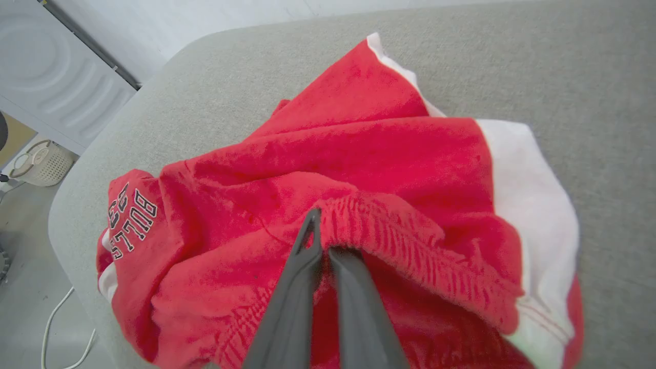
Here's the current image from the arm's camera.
How much is the distance from pixel [234, 78] to pixel [169, 243]? I need it in cm. A rough figure will do.
Answer: 23 cm
how far is pixel [176, 82] from pixel [292, 220] in real life
I need it in cm. A rough figure will do.
Answer: 39 cm
Does pixel [292, 220] appear closer to the camera than pixel [258, 117] in this picture? True or false?
Answer: true
the depth at pixel [169, 243]? I need it in cm. A rough figure will do.
Answer: 18 cm
Along the viewing direction, how far away is pixel [234, 78]? I need it in cm. A rough figure will do.
Answer: 33 cm
So how far away from us is pixel [257, 60] in this picture? I need it in cm. A rough figure will do.
Answer: 34 cm
what is distance of pixel [176, 82] to the camera
I need it in cm. A rough figure will do.
Answer: 40 cm
